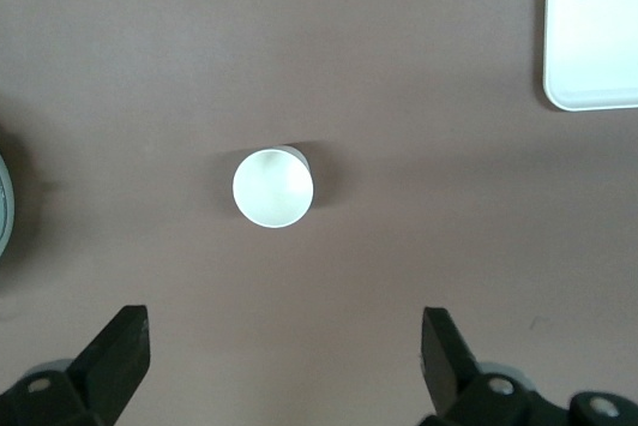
[INFO] left/right shift for the cup: left 3.5 cm
[INFO] the cup camera range: 48.7 cm
